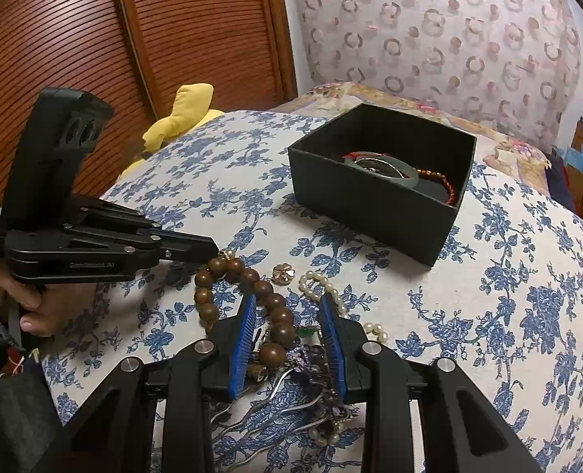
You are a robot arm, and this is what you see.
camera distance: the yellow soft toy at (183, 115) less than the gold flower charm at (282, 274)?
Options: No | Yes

No

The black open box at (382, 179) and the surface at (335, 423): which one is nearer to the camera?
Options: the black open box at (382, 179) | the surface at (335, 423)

the surface at (335, 423)

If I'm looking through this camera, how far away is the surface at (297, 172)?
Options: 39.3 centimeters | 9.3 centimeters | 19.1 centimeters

19.1 centimeters

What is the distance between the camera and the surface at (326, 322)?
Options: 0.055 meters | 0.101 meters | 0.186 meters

0.101 meters

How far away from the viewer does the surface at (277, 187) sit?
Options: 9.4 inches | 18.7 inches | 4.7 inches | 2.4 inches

9.4 inches

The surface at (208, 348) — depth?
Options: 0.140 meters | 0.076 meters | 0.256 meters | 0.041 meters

0.076 meters

